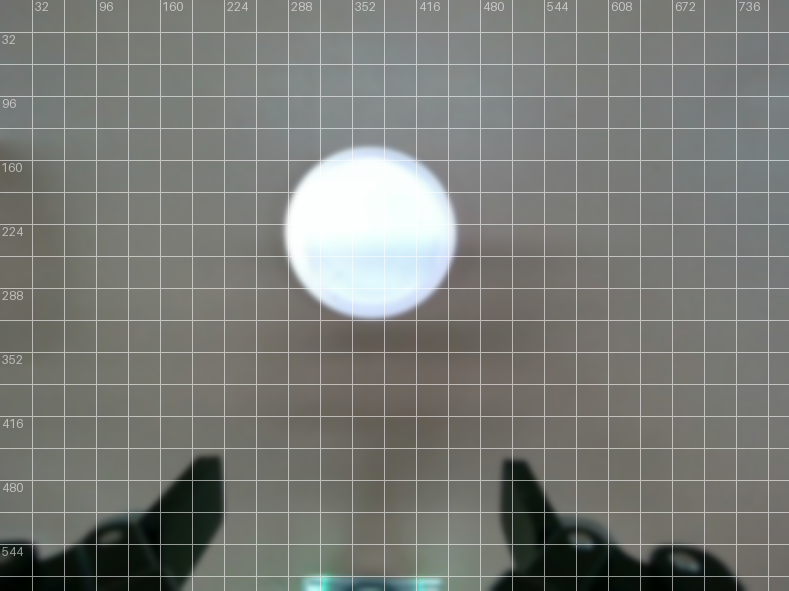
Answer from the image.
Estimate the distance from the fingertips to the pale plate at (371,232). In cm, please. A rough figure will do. about 39 cm
